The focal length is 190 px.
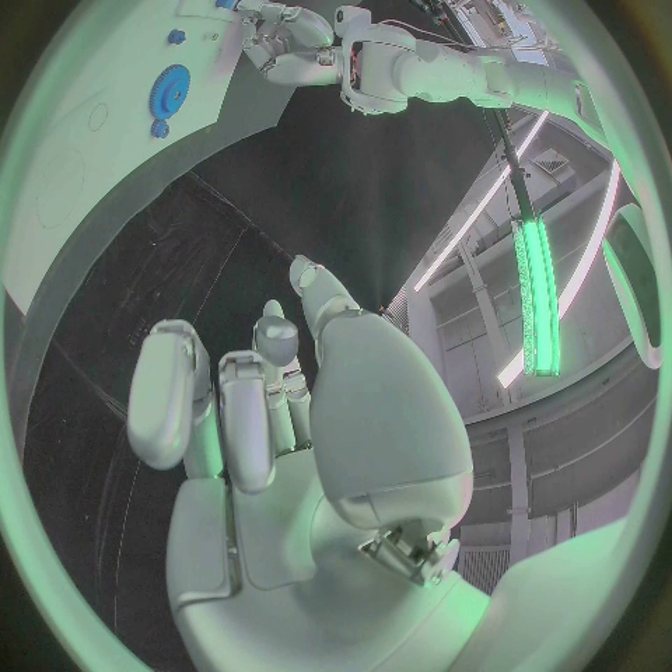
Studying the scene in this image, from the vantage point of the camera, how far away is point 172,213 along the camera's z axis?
1.797 feet

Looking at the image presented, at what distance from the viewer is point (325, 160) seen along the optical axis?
68.2 centimetres

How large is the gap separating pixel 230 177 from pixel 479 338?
9.398 ft

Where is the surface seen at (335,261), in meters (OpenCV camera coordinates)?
(0.035, -0.344, 1.058)

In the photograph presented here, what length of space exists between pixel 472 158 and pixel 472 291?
1.872 metres

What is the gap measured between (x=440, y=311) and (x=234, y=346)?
2929mm

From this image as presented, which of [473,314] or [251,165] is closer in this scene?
[251,165]

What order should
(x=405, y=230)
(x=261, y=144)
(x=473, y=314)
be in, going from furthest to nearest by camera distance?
(x=473, y=314)
(x=405, y=230)
(x=261, y=144)

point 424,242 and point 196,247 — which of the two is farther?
point 424,242

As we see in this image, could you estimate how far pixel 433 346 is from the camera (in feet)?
7.628

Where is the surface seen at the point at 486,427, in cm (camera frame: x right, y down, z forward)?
(168.7, 79.4, 151.8)

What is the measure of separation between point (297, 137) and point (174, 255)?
2.015 feet

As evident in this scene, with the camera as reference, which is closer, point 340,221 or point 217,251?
point 217,251

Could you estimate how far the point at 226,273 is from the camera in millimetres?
729

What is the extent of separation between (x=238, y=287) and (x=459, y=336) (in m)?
2.740

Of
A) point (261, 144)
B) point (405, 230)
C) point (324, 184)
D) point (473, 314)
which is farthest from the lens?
point (473, 314)

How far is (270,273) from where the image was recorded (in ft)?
2.925

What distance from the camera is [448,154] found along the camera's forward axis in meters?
0.698

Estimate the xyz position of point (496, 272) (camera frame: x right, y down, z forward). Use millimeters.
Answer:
(2369, -718, 1998)

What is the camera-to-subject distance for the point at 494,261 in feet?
6.626

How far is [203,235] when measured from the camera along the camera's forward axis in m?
0.656

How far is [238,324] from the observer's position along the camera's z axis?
2.449ft
